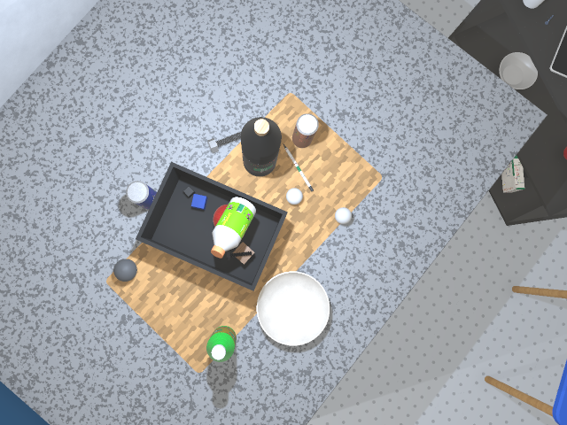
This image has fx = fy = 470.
Please tell me the depth of the bolt at pixel (221,142) as seen from the camera. Roughly is fine. 1.2 m
In this picture, how far from the camera is the cube at pixel (199,202)? Roughly is fine. 1.2 m
I need to know: is the ball at pixel (343,215) over 0.62 m from the camera? yep
the depth at the surface at (54,310)? Roughly is fine. 1.2 m
The surface at (541,84) is how far from the camera? Roughly is fine. 1.8 m
